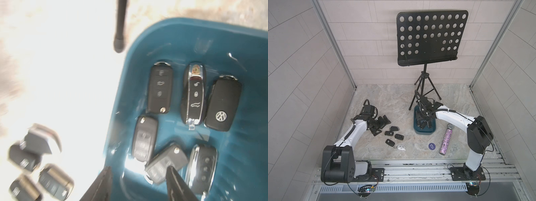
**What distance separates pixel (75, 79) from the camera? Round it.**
Roughly 22 cm

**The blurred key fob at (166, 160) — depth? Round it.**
Roughly 16 cm

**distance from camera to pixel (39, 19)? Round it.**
Roughly 23 cm

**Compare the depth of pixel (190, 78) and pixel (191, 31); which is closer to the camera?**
Pixel (191, 31)

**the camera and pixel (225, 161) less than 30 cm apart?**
Yes

